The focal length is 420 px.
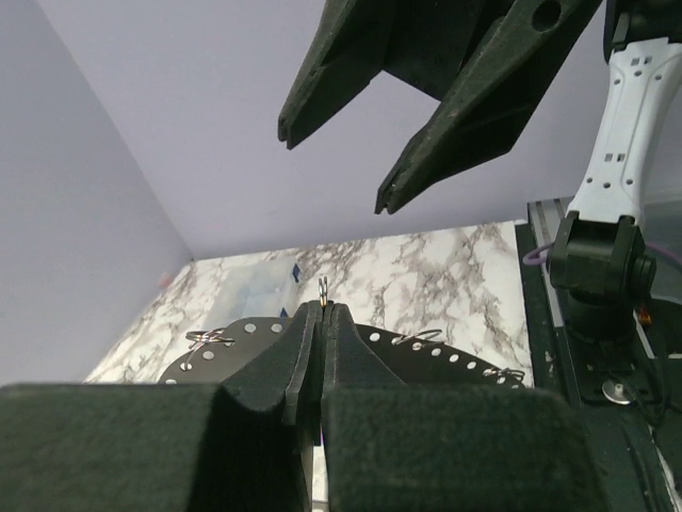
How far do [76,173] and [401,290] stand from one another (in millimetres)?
615

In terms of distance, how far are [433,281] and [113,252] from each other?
60.7 centimetres

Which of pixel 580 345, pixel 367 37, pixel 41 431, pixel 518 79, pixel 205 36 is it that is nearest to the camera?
pixel 41 431

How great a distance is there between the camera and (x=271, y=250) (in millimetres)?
932

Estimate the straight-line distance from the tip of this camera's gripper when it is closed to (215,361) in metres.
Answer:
0.045

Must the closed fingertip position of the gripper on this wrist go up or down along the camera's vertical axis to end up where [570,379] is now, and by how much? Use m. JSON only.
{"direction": "down", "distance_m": 0.107}

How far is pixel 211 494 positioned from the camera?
1.60 inches

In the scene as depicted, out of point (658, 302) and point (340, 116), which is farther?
point (340, 116)

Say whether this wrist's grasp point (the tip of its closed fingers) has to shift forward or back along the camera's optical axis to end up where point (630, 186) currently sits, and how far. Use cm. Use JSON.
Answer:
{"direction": "forward", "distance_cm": 23.6}

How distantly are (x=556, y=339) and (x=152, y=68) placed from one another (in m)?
0.779

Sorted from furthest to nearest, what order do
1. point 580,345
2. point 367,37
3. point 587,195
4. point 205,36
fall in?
point 205,36 → point 580,345 → point 587,195 → point 367,37

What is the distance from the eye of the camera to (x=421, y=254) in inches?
28.20

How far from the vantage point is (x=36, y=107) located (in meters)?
0.689

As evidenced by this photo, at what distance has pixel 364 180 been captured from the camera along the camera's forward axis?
30.54 inches

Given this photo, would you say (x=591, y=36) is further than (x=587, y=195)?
Yes

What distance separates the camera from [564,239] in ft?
1.342

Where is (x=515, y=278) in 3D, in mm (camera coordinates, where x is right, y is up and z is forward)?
(244, -25, 597)

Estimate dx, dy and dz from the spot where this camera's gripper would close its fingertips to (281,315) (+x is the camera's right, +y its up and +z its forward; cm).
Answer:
(-8.7, -6.2, 47.7)

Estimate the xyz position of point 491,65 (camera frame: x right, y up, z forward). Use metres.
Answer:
(0.050, 0.067, 0.141)

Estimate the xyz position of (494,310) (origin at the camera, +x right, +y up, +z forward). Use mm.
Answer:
(201, -66, 557)

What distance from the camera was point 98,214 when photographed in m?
0.780

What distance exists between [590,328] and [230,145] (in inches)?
26.30

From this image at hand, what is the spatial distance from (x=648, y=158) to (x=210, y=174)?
73.2 cm

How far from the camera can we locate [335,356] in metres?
0.096

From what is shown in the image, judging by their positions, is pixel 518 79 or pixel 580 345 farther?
pixel 580 345

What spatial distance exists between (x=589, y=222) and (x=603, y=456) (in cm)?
21.5

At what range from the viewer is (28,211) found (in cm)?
66.2
